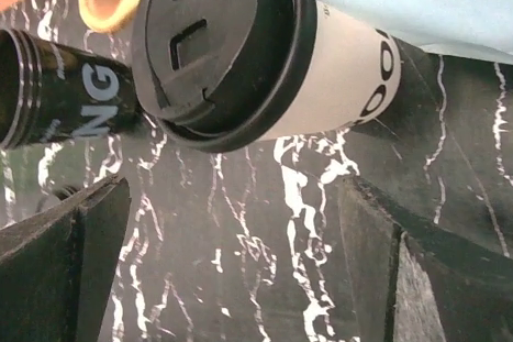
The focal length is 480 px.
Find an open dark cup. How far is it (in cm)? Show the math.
Location: (46, 94)
Edges: (47, 40), (61, 140)
Size in pixels = √((61 − 47)² + (140 − 40)²) = 101 px
Physical size ≈ 7.2 cm
Depth = focal length × physical size ÷ size in pixels = 480 × 7.2 ÷ 101 = 34.2 cm
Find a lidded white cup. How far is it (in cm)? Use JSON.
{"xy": [230, 50], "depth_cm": 16.0}
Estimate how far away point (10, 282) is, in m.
0.078
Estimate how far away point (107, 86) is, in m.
0.364
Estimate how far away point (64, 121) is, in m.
0.340
